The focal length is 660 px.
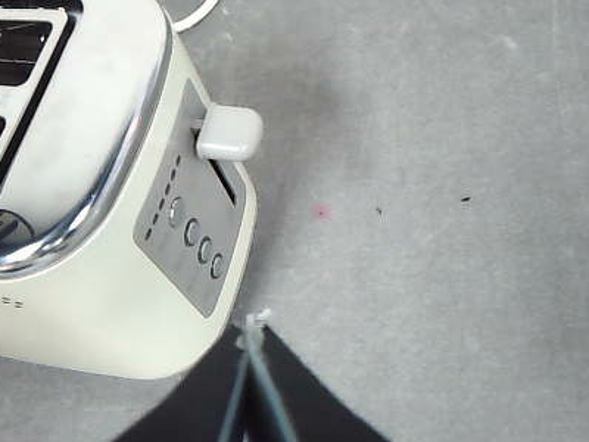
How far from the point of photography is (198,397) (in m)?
0.097

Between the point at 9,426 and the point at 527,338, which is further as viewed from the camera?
the point at 9,426

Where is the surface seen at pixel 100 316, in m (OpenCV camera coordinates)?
(-0.084, 0.042, 0.287)

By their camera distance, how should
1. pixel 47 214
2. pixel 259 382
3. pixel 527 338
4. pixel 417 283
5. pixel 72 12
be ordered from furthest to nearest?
pixel 417 283 → pixel 527 338 → pixel 72 12 → pixel 47 214 → pixel 259 382

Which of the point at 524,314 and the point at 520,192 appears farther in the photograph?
the point at 520,192

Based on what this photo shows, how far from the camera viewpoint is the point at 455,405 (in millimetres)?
360

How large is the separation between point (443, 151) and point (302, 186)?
93 mm

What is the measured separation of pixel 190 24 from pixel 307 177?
0.573 ft

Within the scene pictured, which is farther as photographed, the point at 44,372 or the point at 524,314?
the point at 44,372

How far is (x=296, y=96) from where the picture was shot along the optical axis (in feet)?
1.541

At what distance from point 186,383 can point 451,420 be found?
28.7 cm

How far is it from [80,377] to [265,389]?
1.110 feet

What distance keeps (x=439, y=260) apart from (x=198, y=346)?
0.491ft

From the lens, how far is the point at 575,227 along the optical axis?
389 mm

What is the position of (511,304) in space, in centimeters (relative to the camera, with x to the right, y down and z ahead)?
(12.0, 4.6, 37.8)

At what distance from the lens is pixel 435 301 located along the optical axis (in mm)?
387

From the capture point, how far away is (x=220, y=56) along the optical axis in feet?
1.642

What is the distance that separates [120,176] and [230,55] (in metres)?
0.268

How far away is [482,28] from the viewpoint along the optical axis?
1.518 ft

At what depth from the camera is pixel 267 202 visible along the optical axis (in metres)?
0.436

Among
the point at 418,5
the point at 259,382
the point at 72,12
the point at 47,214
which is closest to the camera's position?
the point at 259,382

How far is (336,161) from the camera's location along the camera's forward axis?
44.0cm

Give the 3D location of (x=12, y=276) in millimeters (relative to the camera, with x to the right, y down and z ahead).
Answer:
(-105, 21, 243)
